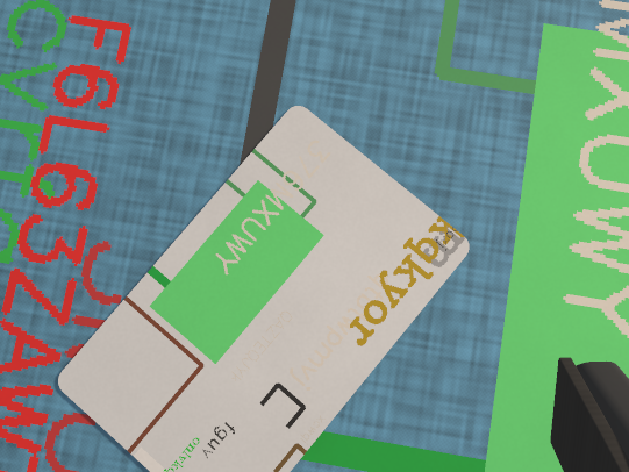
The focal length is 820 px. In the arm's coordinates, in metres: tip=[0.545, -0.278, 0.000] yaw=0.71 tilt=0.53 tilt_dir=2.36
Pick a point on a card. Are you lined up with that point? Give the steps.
Card: pixel (265, 308)
Going straight down, the gripper lands at: (279, 379)
Gap right in the picture ≈ -0.003 m
Gap up in the picture ≈ 0.016 m
Picture right, in the arm's axes = (cos(yaw), sin(yaw)) = (cos(0.71), sin(0.71)) = (0.758, 0.652)
Picture up, in the arm's axes = (-sin(yaw), cos(yaw)) = (-0.652, 0.758)
Move = gap right · picture right + gap up · picture up = -0.003 · (0.758, 0.652) + 0.016 · (-0.652, 0.758) = (-0.013, 0.010) m
New position = tip + move = (0.545, -0.278) + (-0.013, 0.010) = (0.532, -0.268) m
Length of the move = √((-0.013)² + 0.010²) = 0.016 m
Lined up (within 0.02 m)? 0.016 < 0.02, so yes
